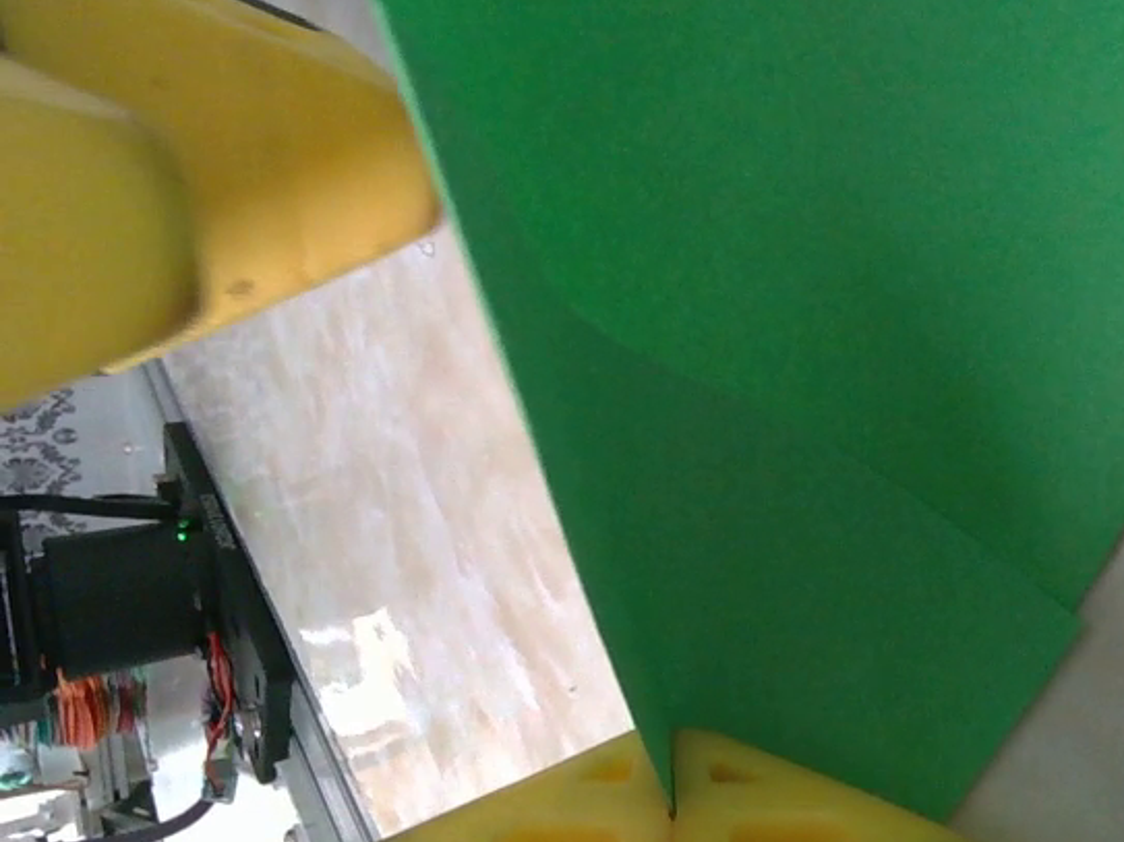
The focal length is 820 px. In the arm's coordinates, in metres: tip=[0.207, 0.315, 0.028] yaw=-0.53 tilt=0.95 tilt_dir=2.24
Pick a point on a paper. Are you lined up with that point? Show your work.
Paper: pixel (868, 272)
Where the gripper would land, going straight down: (778, 728)
Error right in the picture ≈ 0.019 m
Error up in the picture ≈ 0.055 m
Picture right, in the arm's axes = (cos(yaw), sin(yaw)) = (cos(-0.53), sin(-0.53)) = (0.863, -0.506)
Picture up, in the arm's axes = (-sin(yaw), cos(yaw)) = (0.506, 0.863)
Move = error right × picture right + error up × picture up = 0.019 × (0.863, -0.506) + 0.055 × (0.506, 0.863) = (0.044, 0.038) m
Goal = tip + move = (0.207, 0.315) + (0.044, 0.038) = (0.251, 0.353) m
Distance to move = √(0.044² + 0.038²) = 0.058 m
Lined up (within 0.02 m)? 0.058 ≥ 0.02, so no
